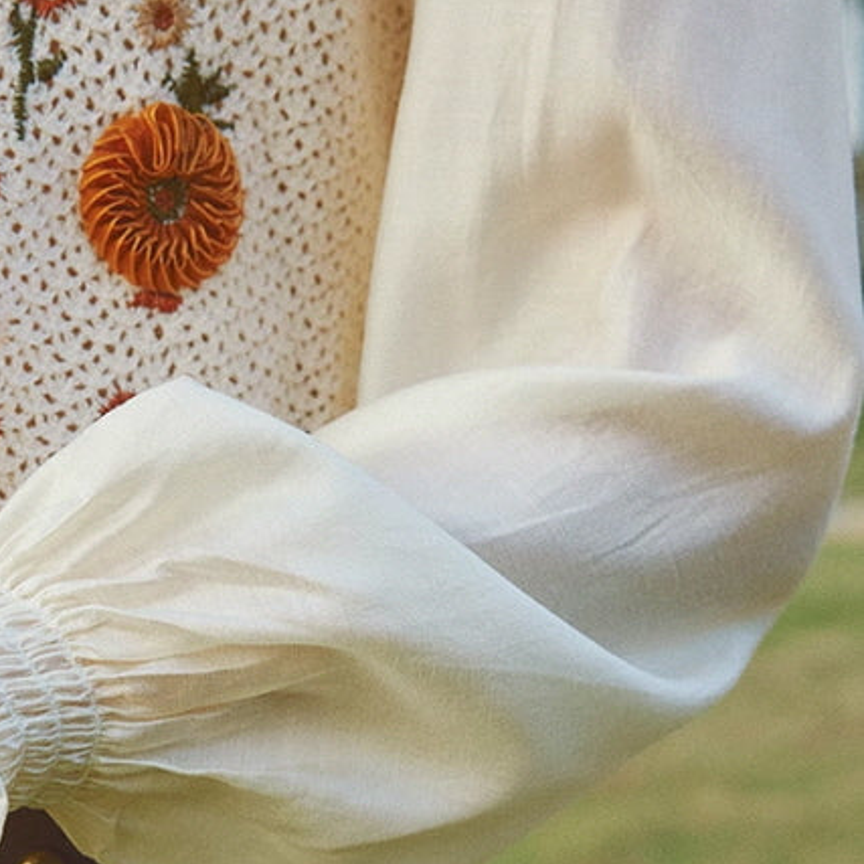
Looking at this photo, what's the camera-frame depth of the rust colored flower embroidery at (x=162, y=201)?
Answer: 0.866 m.
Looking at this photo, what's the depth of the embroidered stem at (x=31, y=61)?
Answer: 0.856 m.
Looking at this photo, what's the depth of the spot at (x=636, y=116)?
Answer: 0.814 m.
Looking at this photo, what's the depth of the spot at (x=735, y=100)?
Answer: 0.810 m.
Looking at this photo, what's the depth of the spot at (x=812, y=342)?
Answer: 0.816 m.
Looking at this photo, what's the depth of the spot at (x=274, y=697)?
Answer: 0.803 m.
